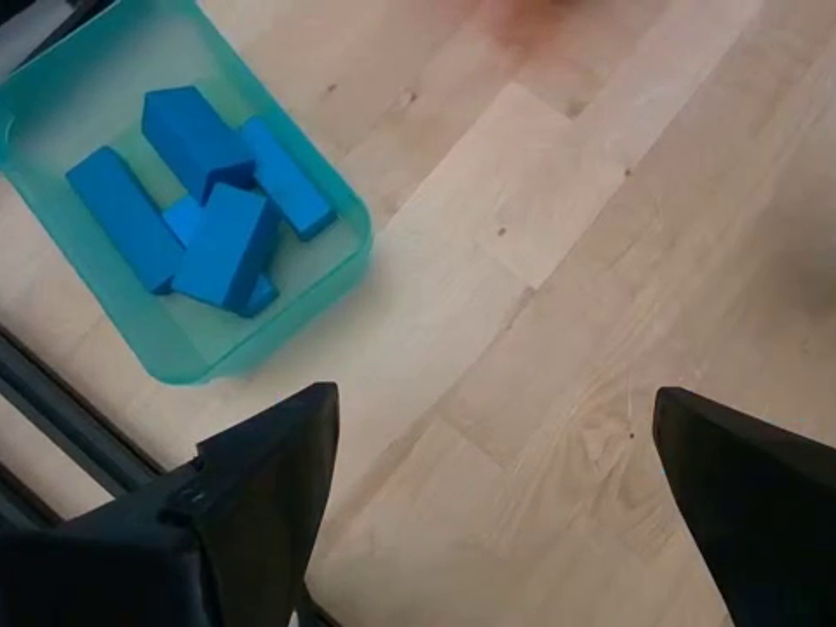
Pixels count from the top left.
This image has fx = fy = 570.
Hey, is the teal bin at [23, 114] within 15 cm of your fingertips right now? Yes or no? No.
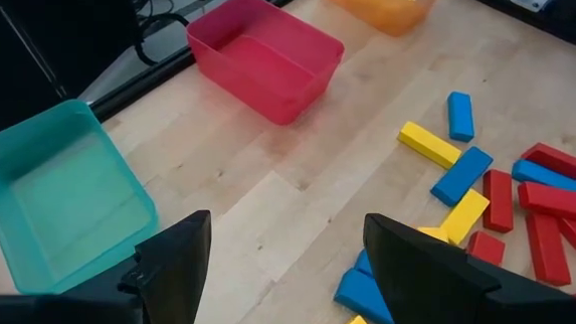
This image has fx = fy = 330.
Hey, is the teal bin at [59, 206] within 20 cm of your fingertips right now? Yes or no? No.
